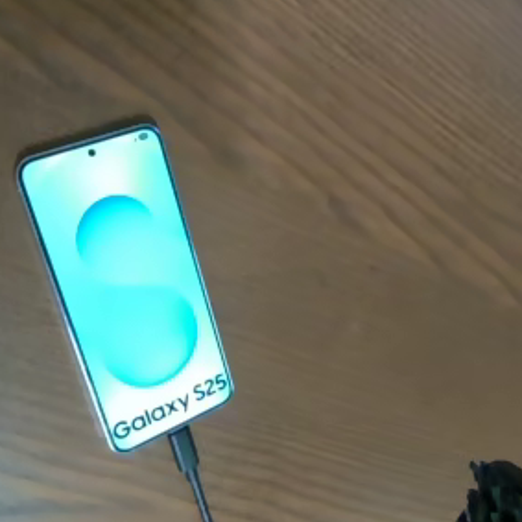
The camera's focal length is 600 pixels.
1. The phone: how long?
143 mm
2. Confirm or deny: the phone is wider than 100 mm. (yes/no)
no
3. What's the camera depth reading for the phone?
267 mm
